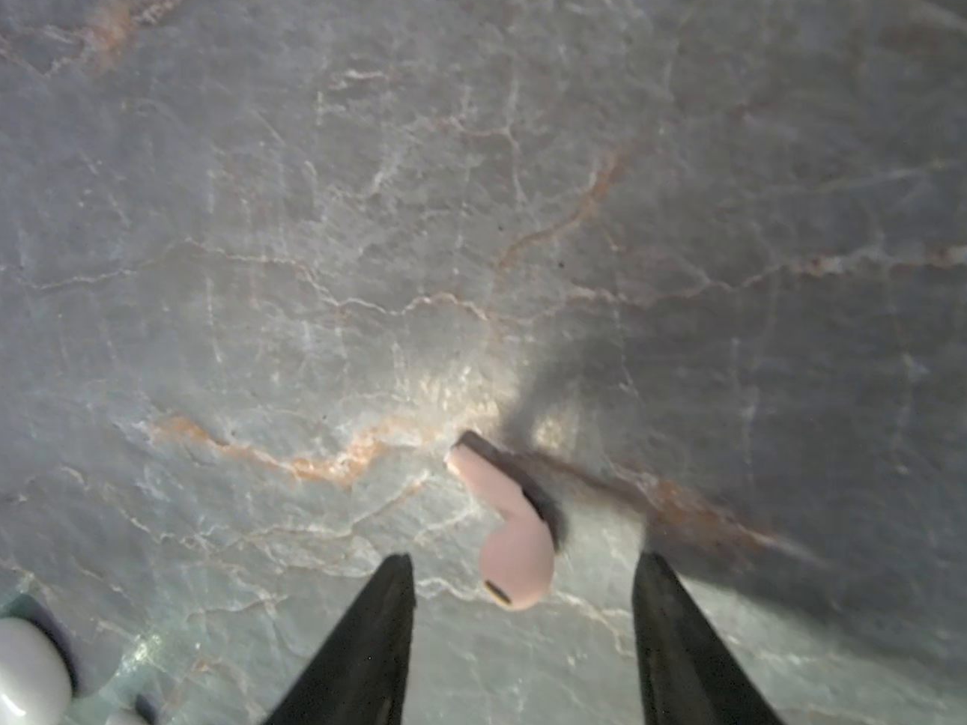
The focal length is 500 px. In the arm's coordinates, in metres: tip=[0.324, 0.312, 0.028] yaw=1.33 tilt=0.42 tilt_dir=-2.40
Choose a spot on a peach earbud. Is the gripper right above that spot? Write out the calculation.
Peach earbud: pixel (516, 557)
Going straight down, the gripper lands at: (536, 553)
Offset right in the image ≈ -0.004 m
Offset up in the image ≈ -0.001 m
Image right, in the arm's axes = (cos(yaw), sin(yaw)) = (cos(1.33), sin(1.33)) = (0.238, 0.971)
Image up, in the arm's axes = (-sin(yaw), cos(yaw)) = (-0.971, 0.238)
Move = offset right · image right + offset up · image up = -0.004 · (0.238, 0.971) + (-0.001) · (-0.971, 0.238) = (0.000, -0.004) m
New position = tip + move = (0.324, 0.312) + (0.000, -0.004) = (0.324, 0.308) m
Length of the move = √(0.000² + (-0.004)²) = 0.004 m
Lined up (within 0.02 m)? 0.004 < 0.02, so yes
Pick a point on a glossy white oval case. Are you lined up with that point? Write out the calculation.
Glossy white oval case: pixel (12, 675)
Going straight down, the gripper lands at: (536, 553)
Offset right in the image ≈ -0.215 m
Offset up in the image ≈ -0.113 m
Image right, in the arm's axes = (cos(yaw), sin(yaw)) = (cos(1.33), sin(1.33)) = (0.238, 0.971)
Image up, in the arm's axes = (-sin(yaw), cos(yaw)) = (-0.971, 0.238)
Move = offset right · image right + offset up · image up = -0.215 · (0.238, 0.971) + (-0.113) · (-0.971, 0.238) = (0.059, -0.236) m
New position = tip + move = (0.324, 0.312) + (0.059, -0.236) = (0.383, 0.076) m
Length of the move = √(0.059² + (-0.236)²) = 0.243 m
Lined up (within 0.02 m)? 0.243 ≥ 0.02, so no
